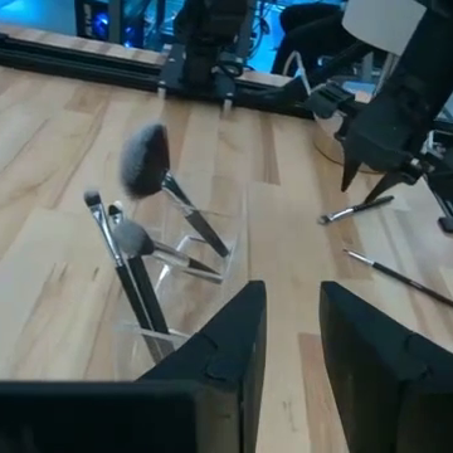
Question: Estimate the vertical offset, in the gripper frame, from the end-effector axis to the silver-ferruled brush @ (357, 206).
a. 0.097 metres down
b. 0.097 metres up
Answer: a. 0.097 metres down

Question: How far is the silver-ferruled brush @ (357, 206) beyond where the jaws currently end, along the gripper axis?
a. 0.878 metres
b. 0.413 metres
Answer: b. 0.413 metres

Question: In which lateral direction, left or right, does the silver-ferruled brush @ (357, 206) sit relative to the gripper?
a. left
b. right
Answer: b. right

